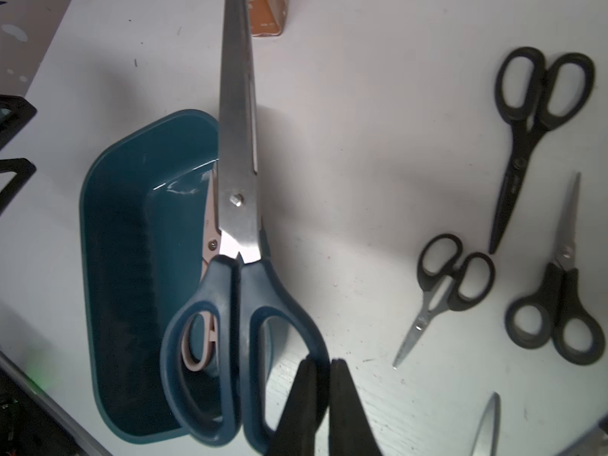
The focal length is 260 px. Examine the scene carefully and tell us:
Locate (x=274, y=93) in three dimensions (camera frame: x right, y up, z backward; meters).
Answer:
(-0.033, 0.141, -0.289)

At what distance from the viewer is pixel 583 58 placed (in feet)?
0.668

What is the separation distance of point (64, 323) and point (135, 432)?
0.197 meters

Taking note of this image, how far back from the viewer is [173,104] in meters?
0.327

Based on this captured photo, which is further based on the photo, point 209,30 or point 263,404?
point 209,30

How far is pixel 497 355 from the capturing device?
0.196 meters

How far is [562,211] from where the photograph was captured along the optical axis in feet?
0.649

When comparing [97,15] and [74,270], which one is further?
[97,15]

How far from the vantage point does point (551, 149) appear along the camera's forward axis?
0.207 metres

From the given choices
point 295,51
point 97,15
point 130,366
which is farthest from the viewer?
point 97,15

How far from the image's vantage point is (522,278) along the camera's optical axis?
0.652ft

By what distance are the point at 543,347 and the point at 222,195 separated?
255mm

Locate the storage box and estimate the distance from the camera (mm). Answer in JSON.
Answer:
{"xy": [123, 295], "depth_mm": 263}

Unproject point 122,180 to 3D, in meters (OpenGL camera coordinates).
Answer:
(-0.193, 0.047, -0.283)

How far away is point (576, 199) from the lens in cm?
19.6

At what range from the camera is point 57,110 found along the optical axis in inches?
15.14

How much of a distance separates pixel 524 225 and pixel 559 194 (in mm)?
36

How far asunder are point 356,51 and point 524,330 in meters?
0.287
